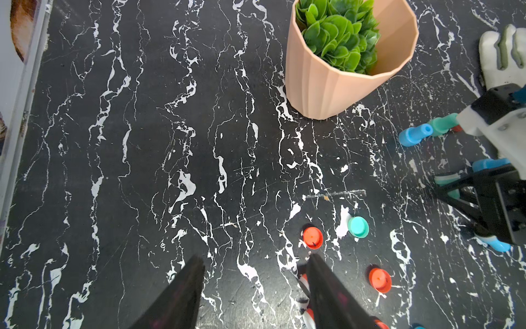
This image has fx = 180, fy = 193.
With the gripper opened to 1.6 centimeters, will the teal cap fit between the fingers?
no
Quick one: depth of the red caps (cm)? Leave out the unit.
25.1
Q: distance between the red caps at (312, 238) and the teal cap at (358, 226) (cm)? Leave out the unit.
6.7
